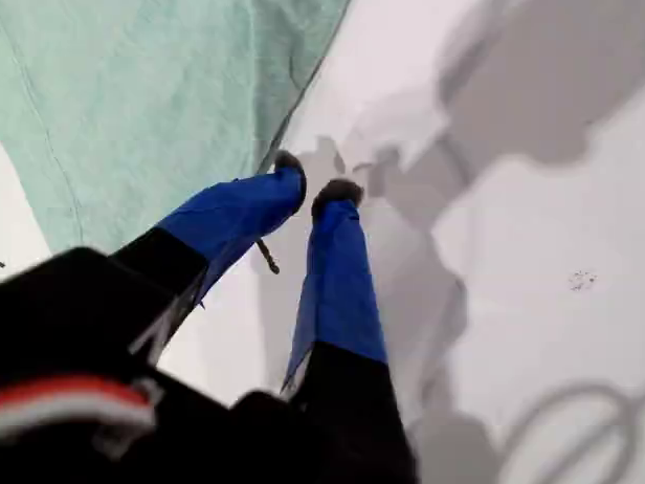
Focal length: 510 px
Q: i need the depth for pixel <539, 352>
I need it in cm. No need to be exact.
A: Estimated at 18 centimeters.
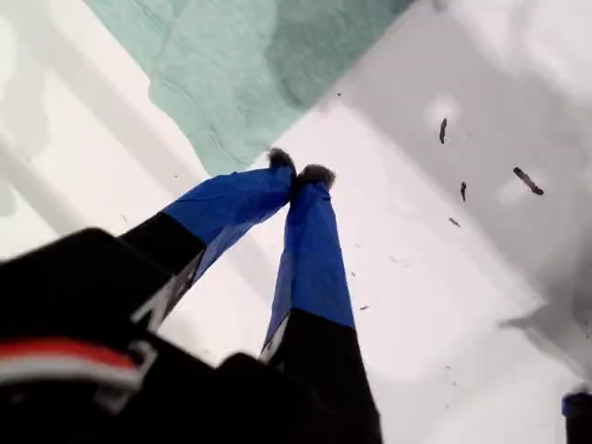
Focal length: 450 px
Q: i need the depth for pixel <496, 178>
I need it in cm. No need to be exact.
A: Estimated at 21 centimeters.
